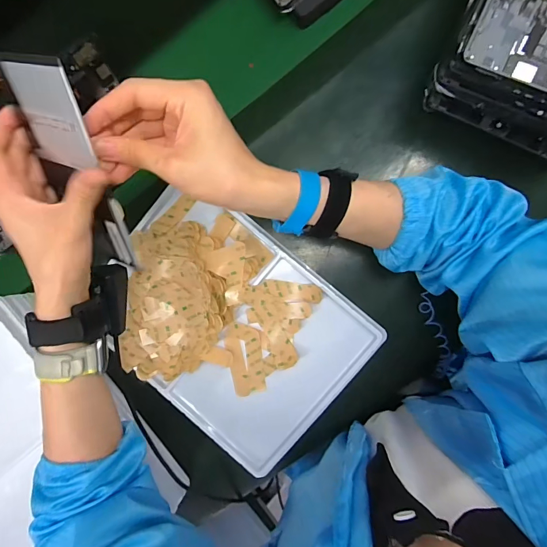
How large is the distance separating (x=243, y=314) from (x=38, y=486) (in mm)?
262

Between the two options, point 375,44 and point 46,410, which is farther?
point 375,44

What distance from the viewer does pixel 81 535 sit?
12.08 inches

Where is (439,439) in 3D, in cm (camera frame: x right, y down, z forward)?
(12.4, 12.4, 27.8)

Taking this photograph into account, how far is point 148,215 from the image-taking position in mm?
467

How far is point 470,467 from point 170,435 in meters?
0.381

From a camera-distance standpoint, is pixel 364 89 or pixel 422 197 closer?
pixel 422 197

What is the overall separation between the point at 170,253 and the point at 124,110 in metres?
0.219

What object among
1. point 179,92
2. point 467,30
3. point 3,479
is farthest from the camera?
point 3,479

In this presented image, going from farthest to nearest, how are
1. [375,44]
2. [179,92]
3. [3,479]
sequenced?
[3,479], [375,44], [179,92]

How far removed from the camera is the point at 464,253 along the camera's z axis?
33.8 centimetres

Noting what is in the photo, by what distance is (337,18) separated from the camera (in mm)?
451

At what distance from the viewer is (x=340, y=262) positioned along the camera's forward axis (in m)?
0.460

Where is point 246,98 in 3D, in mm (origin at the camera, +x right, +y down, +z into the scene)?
(-35, -221, 471)

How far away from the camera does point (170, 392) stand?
0.477m

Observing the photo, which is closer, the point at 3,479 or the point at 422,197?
the point at 422,197

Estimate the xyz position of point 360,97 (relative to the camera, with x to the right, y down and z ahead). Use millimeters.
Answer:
(105, -214, 452)

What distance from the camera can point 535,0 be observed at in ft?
1.029

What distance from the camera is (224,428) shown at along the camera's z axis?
1.572 ft

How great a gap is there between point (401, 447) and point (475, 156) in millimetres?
399

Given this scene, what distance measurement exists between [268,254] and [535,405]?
0.302 metres

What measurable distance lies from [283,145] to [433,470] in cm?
37.1

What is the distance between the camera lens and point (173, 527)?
328mm
